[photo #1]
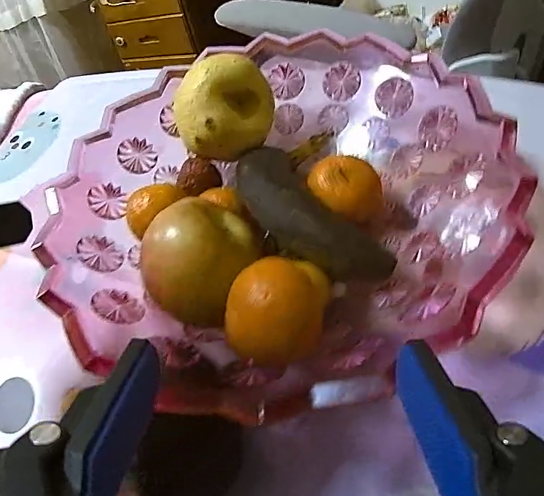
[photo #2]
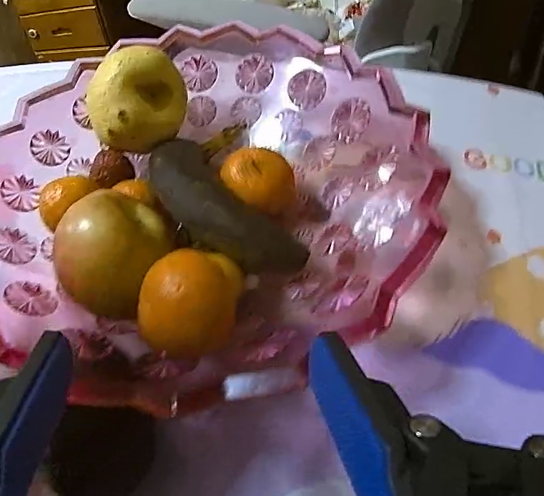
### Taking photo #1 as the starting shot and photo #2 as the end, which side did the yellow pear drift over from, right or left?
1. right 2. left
1.

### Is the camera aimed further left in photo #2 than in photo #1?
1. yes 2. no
2.

